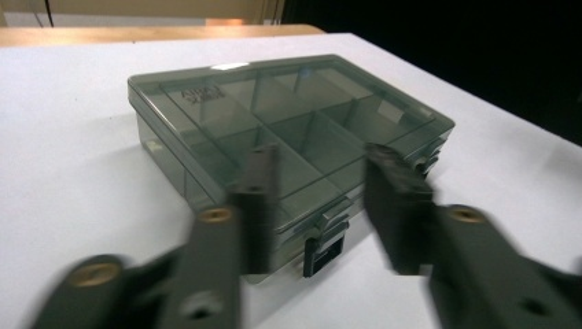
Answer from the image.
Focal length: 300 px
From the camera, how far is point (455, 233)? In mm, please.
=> I'd say 66 mm.
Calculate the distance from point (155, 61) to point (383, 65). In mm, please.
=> I get 330 mm.
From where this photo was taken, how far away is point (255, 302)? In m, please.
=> Its depth is about 0.138 m.
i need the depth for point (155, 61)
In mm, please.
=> Point (155, 61) sits about 295 mm away.
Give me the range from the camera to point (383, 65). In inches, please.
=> 18.2 in, roughly.
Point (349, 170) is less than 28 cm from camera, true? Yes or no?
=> Yes
